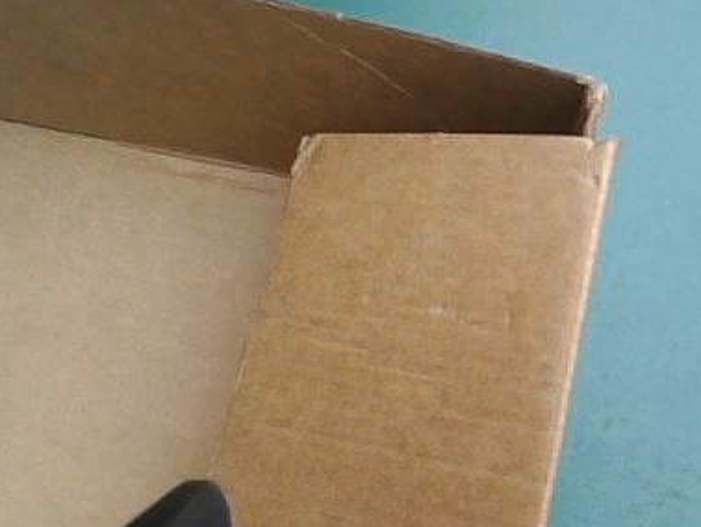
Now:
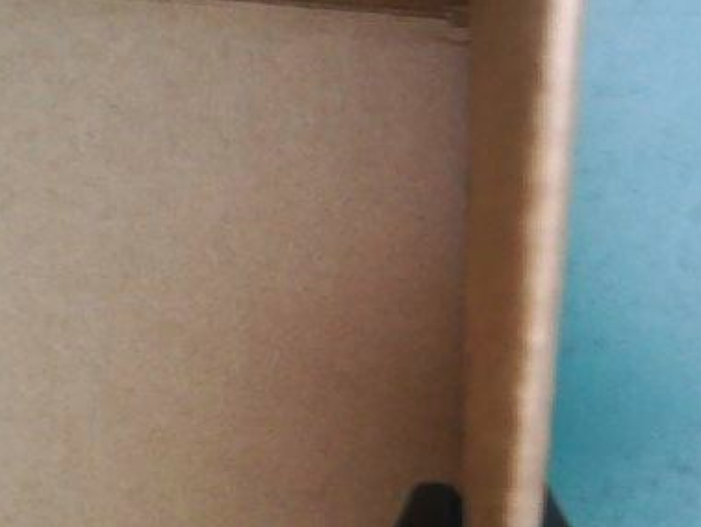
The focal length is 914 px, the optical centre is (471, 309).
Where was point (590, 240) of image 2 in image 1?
[614, 357]
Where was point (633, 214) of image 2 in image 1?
[637, 342]
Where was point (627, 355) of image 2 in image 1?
[638, 423]
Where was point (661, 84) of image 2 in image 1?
[647, 273]
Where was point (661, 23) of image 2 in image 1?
[645, 241]
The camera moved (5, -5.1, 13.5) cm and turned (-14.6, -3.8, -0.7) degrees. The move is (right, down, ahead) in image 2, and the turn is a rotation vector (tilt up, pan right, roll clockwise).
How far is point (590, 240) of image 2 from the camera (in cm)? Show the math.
In image 1: (614, 357)
Lens distortion: small
Corrected for the turn = (614, 357) rotated by (14.6, 3.8, 0.7) degrees = (681, 123)
Parallax in y = 123 - 240 = -117 px
Pixels from centre = 123 - 309 = -186 px
Depth = (focal length * move down - pixels from centre * move ahead) / parallax = (914 * (-5.1) - (-186) * 13.5) / (-117) = (-4661.4 - (-2511)) / (-117) = -2150.4 / (-117) = 18.4 cm
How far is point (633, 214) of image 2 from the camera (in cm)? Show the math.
In image 1: (637, 342)
Lens distortion: small
Corrected for the turn = (637, 342) rotated by (14.6, 3.8, 0.7) degrees = (707, 107)
Parallax in y = 107 - 214 = -107 px
Pixels from centre = 107 - 309 = -202 px
Depth = (focal length * move down - pixels from centre * move ahead) / parallax = (914 * (-5.1) - (-202) * 13.5) / (-107) = (-4661.4 - (-2727)) / (-107) = -1934.4 / (-107) = 18.1 cm
